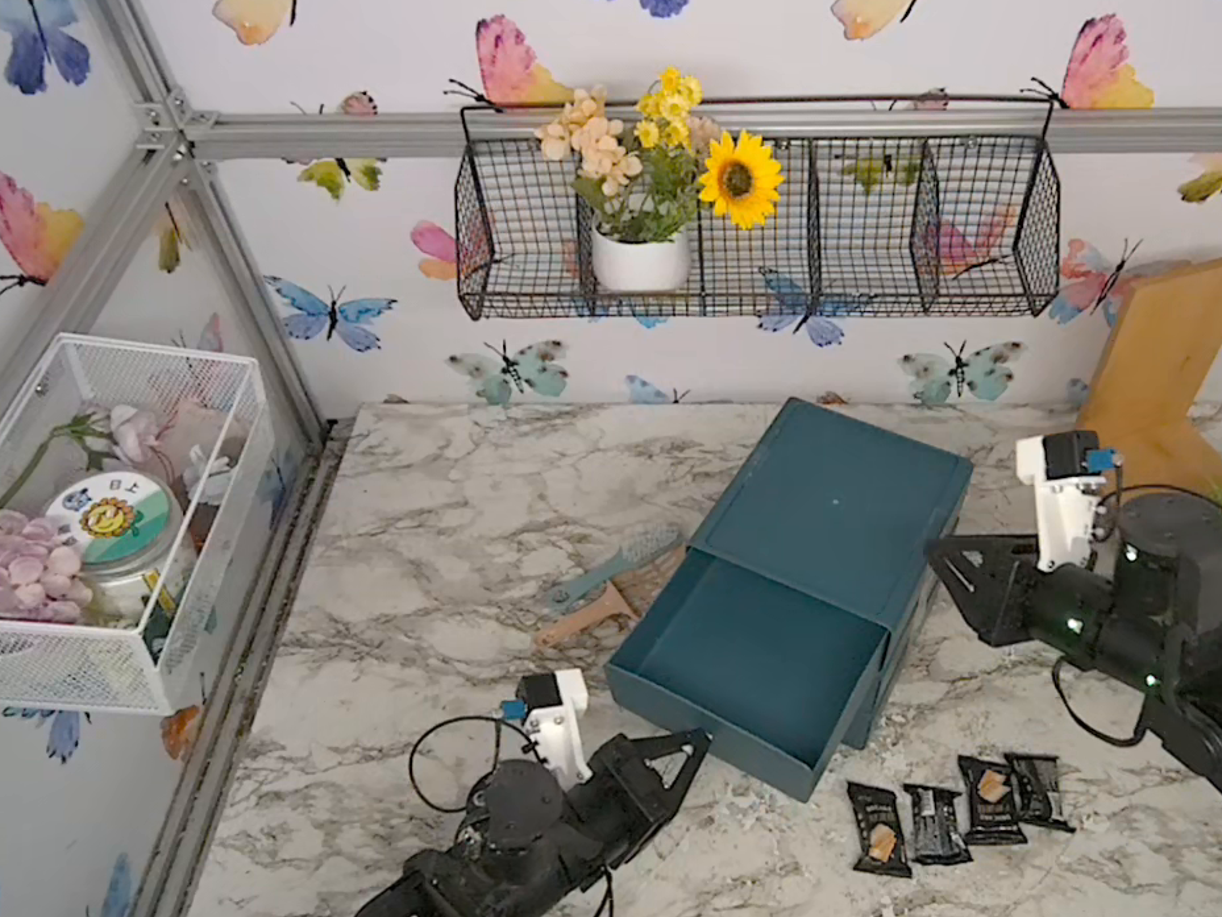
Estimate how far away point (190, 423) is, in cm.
80.3
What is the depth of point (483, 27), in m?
0.90
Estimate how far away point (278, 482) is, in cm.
121.7
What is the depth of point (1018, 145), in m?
0.94
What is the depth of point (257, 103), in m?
0.95
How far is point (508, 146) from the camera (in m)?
0.94
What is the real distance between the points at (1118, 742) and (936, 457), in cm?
33.2
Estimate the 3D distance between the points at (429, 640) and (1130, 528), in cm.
72.9
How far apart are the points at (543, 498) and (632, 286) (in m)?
0.31
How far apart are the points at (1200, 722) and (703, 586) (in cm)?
44.5
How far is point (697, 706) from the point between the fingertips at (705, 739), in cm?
4.1
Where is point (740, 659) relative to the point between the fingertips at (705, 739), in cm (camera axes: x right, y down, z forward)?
2.8, -5.7, 4.1
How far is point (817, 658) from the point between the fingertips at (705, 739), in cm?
11.2
